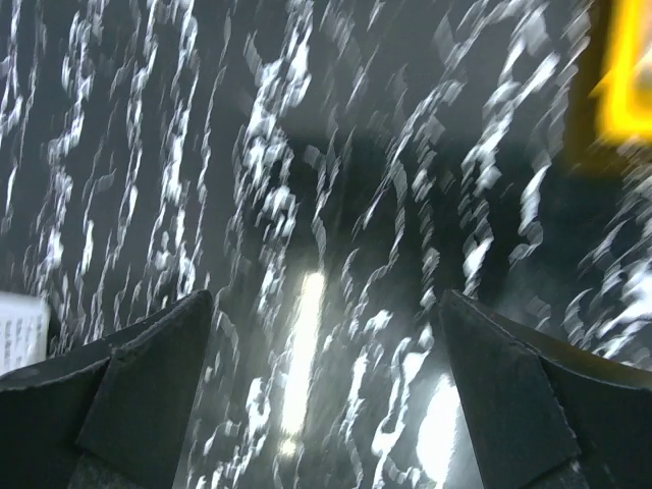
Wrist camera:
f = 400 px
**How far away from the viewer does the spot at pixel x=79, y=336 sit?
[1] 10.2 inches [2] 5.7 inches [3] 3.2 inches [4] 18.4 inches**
[4] 18.4 inches

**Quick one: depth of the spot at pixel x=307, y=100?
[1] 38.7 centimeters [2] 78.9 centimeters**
[1] 38.7 centimeters

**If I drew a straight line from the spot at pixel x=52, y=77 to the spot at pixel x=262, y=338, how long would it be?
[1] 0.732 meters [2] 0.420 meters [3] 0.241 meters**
[2] 0.420 meters

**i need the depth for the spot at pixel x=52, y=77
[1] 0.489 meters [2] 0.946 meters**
[1] 0.489 meters

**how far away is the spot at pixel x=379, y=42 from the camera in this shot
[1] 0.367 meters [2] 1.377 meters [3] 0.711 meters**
[1] 0.367 meters

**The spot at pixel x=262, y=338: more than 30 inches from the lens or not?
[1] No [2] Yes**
[1] No

